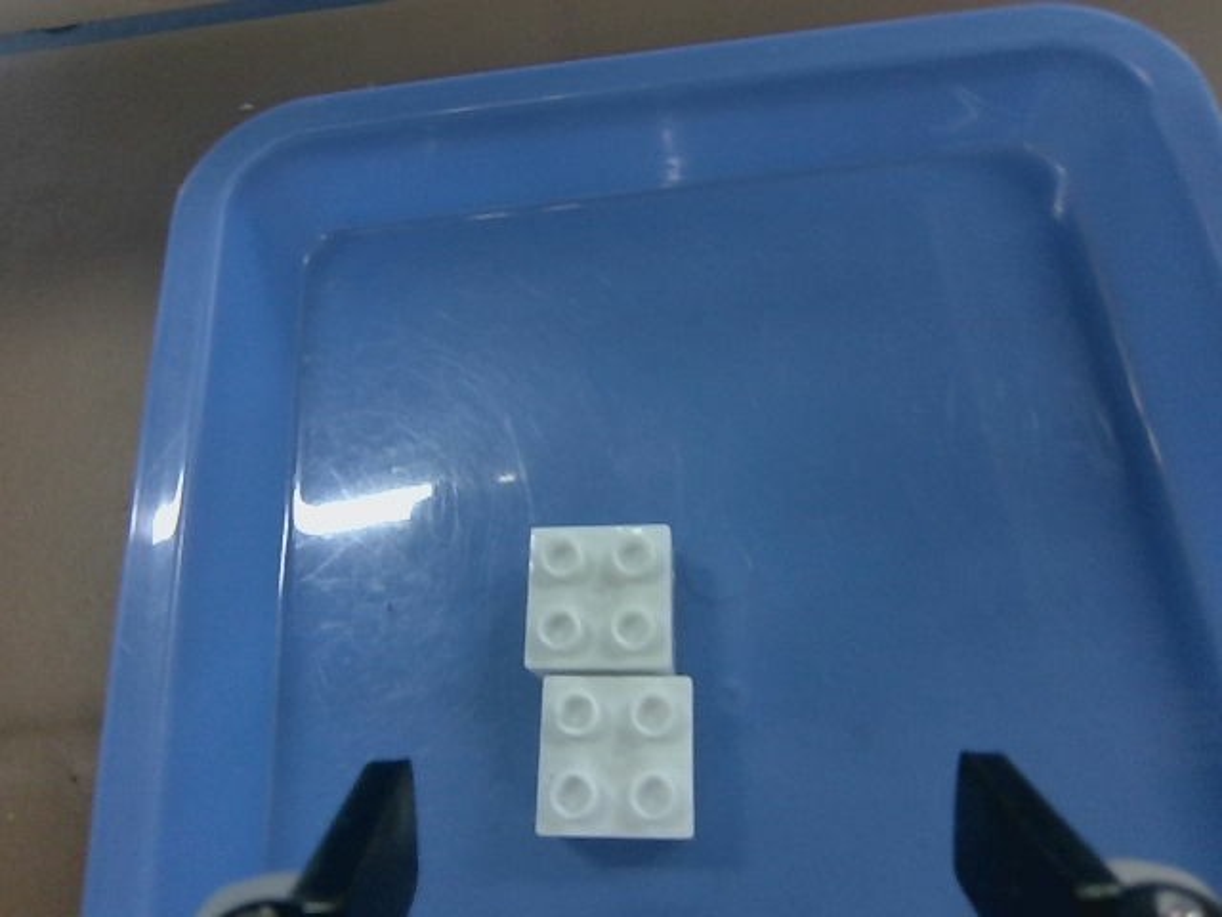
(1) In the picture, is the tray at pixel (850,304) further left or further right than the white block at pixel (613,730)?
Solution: right
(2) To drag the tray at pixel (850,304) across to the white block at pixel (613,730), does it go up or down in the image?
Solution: down
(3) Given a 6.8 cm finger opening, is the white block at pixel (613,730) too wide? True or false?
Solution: false
